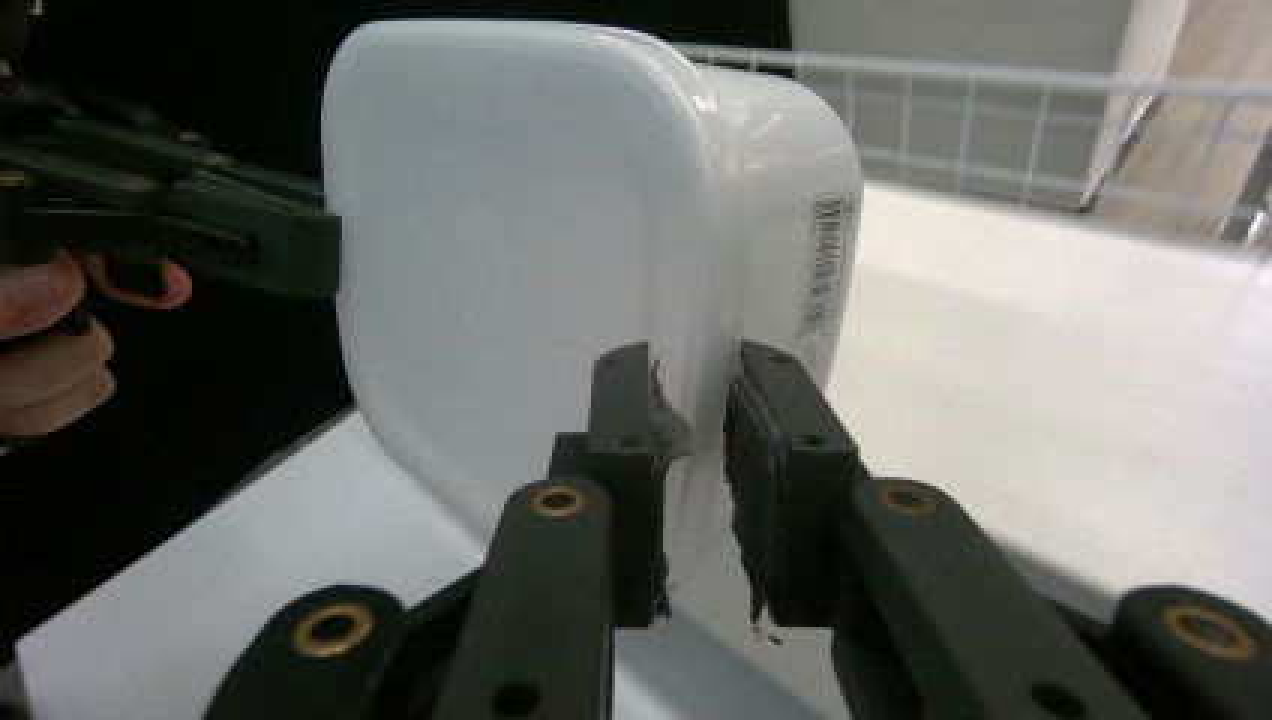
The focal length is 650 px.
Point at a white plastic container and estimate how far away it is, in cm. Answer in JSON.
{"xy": [589, 190], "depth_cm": 11.9}
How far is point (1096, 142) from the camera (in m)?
1.482
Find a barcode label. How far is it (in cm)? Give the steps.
Position in the image: (832, 211)
Opposite edges: (817, 327), (834, 199)
Size in the image = √((834 − 817)² + (327 − 199)²) = 129 px
Real size ≈ 2.8 cm
Distance from the camera = focal length × real size / size in the image = 650 × 2.8 / 129 = 14.1 cm
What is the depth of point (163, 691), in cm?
39.6
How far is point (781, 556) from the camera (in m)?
0.078
